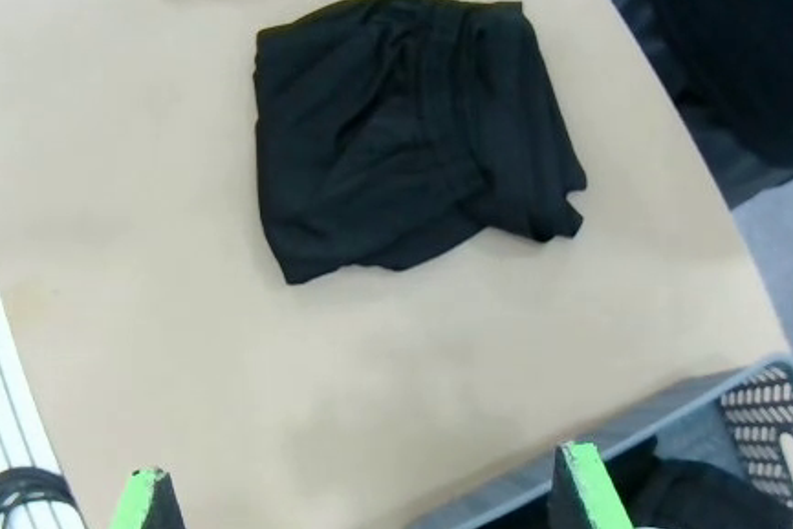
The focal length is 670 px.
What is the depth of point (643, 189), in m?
0.530
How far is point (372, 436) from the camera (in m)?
0.494
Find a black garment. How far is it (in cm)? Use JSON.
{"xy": [414, 132], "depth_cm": 48.3}
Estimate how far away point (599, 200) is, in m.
0.527
